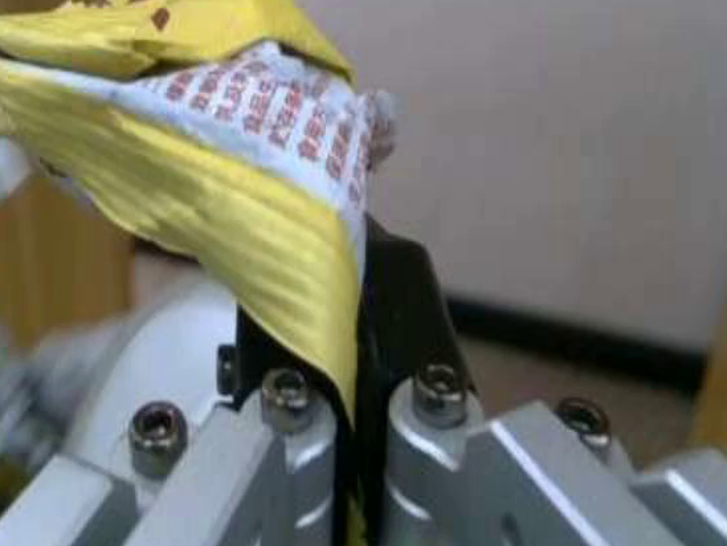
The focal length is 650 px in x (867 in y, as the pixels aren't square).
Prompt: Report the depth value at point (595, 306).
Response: In camera coordinates, point (595, 306) has a depth of 89.5 cm.

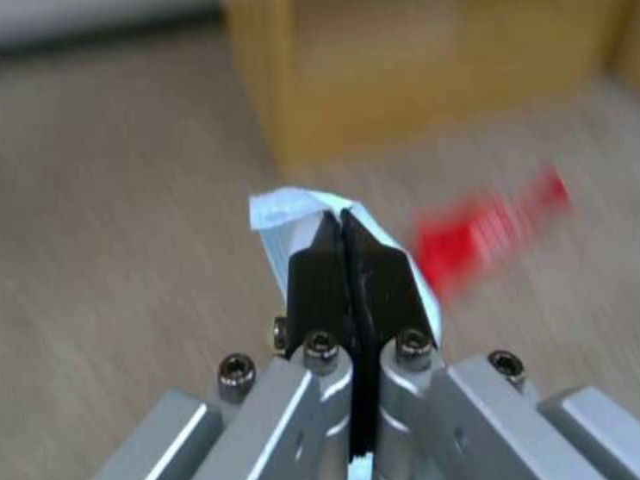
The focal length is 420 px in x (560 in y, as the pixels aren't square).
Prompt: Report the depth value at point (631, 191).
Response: In camera coordinates, point (631, 191) has a depth of 58.0 cm.

